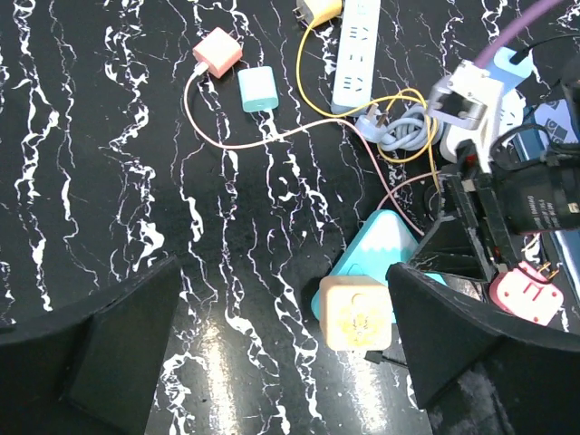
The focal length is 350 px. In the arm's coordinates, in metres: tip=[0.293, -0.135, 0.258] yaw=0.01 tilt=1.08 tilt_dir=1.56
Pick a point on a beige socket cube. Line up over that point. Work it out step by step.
Beige socket cube: at (355, 303)
Spot straight below the gripper: (281, 285)
Offset right in the picture ≈ 0.063 m
Offset up in the picture ≈ -0.017 m
Picture right, in the arm's axes = (cos(yaw), sin(yaw)) = (cos(0.01), sin(0.01)) = (1.000, 0.010)
Picture up, in the arm's axes = (-sin(yaw), cos(yaw)) = (-0.010, 1.000)
Move = offset right × picture right + offset up × picture up = 0.063 × (1.000, 0.010) + (-0.017) × (-0.010, 1.000) = (0.063, -0.016) m
Goal = tip + move = (0.293, -0.135) + (0.063, -0.016) = (0.356, -0.151) m
Distance to move = √(0.063² + (-0.016)²) = 0.065 m
Lined up already (within 0.02 m)? 0.065 ≥ 0.02, so no
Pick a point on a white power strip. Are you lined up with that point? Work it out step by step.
White power strip: at (355, 62)
Spot straight below the gripper: (281, 285)
Offset right in the picture ≈ 0.085 m
Offset up in the picture ≈ 0.261 m
Picture right, in the arm's axes = (cos(yaw), sin(yaw)) = (cos(0.01), sin(0.01)) = (1.000, 0.010)
Picture up, in the arm's axes = (-sin(yaw), cos(yaw)) = (-0.010, 1.000)
Move = offset right × picture right + offset up × picture up = 0.085 × (1.000, 0.010) + 0.261 × (-0.010, 1.000) = (0.082, 0.262) m
Goal = tip + move = (0.293, -0.135) + (0.082, 0.262) = (0.375, 0.127) m
Distance to move = √(0.082² + 0.262²) = 0.275 m
Lined up (within 0.02 m)? 0.275 ≥ 0.02, so no
